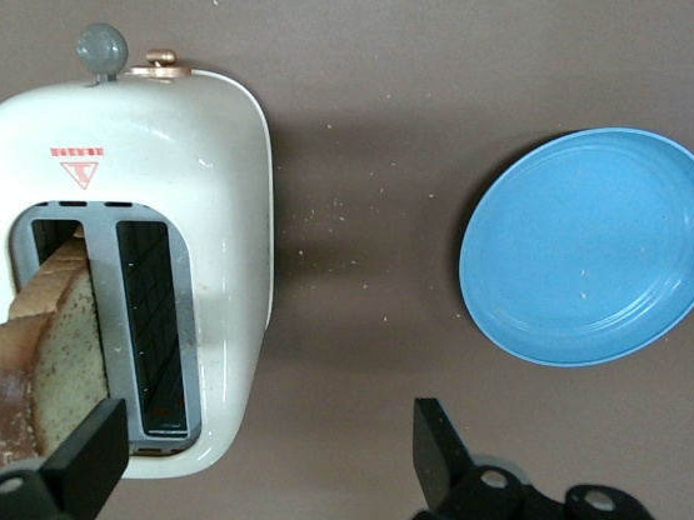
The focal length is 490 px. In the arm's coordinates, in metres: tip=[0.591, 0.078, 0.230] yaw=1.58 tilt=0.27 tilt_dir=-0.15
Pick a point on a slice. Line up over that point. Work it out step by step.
Slice: at (44, 379)
Where the gripper would land: (302, 198)
Gap right in the image ≈ -0.096 m
Gap up in the image ≈ -0.011 m
Image right, in the arm's axes = (cos(yaw), sin(yaw)) = (cos(1.58), sin(1.58)) = (-0.009, 1.000)
Image up, in the arm's axes = (-sin(yaw), cos(yaw)) = (-1.000, -0.009)
Move = gap right × image right + gap up × image up = -0.096 × (-0.009, 1.000) + (-0.011) × (-1.000, -0.009) = (0.012, -0.096) m
New position = tip + move = (0.591, 0.078) + (0.012, -0.096) = (0.603, -0.018) m
Distance to move = √(0.012² + (-0.096)²) = 0.097 m
Lined up already (within 0.02 m)? 0.097 ≥ 0.02, so no
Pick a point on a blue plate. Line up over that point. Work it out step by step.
Blue plate: at (580, 250)
Where the gripper would land: (302, 198)
Gap right in the image ≈ 0.225 m
Gap up in the image ≈ -0.043 m
Image right, in the arm's axes = (cos(yaw), sin(yaw)) = (cos(1.58), sin(1.58)) = (-0.009, 1.000)
Image up, in the arm's axes = (-sin(yaw), cos(yaw)) = (-1.000, -0.009)
Move = gap right × image right + gap up × image up = 0.225 × (-0.009, 1.000) + (-0.043) × (-1.000, -0.009) = (0.041, 0.225) m
New position = tip + move = (0.591, 0.078) + (0.041, 0.225) = (0.632, 0.303) m
Distance to move = √(0.041² + 0.225²) = 0.229 m
Lined up already (within 0.02 m)? 0.229 ≥ 0.02, so no
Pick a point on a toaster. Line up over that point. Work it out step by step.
Toaster: at (146, 156)
Where the gripper would land: (302, 198)
Gap right in the image ≈ -0.061 m
Gap up in the image ≈ 0.070 m
Image right, in the arm's axes = (cos(yaw), sin(yaw)) = (cos(1.58), sin(1.58)) = (-0.009, 1.000)
Image up, in the arm's axes = (-sin(yaw), cos(yaw)) = (-1.000, -0.009)
Move = gap right × image right + gap up × image up = -0.061 × (-0.009, 1.000) + 0.070 × (-1.000, -0.009) = (-0.069, -0.062) m
New position = tip + move = (0.591, 0.078) + (-0.069, -0.062) = (0.522, 0.016) m
Distance to move = √((-0.069)² + (-0.062)²) = 0.093 m
Lined up already (within 0.02 m)? 0.093 ≥ 0.02, so no
